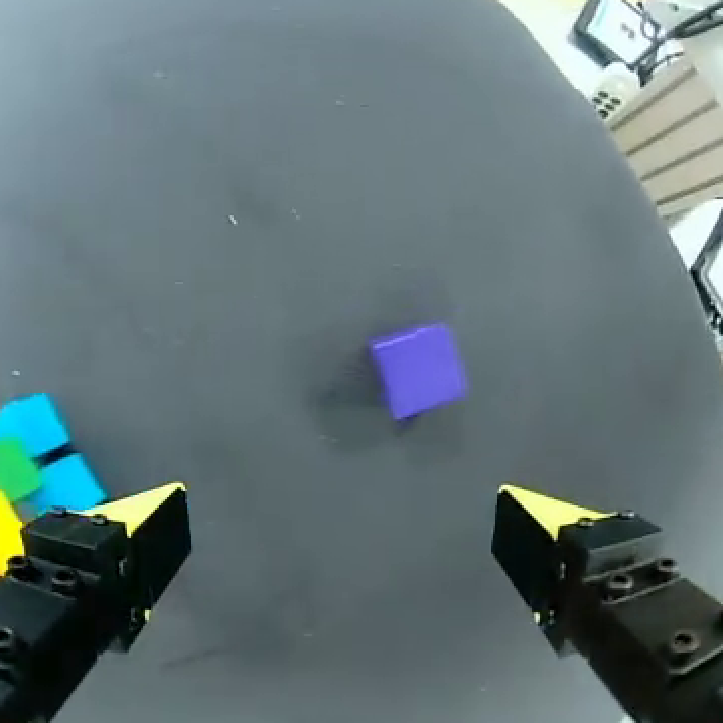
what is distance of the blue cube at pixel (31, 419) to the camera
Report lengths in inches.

6.7 in

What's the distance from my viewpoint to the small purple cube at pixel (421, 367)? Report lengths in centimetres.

15.5 cm

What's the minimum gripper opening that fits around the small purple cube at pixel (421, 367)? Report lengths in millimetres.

30 mm

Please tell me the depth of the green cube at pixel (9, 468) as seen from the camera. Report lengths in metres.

0.145 m

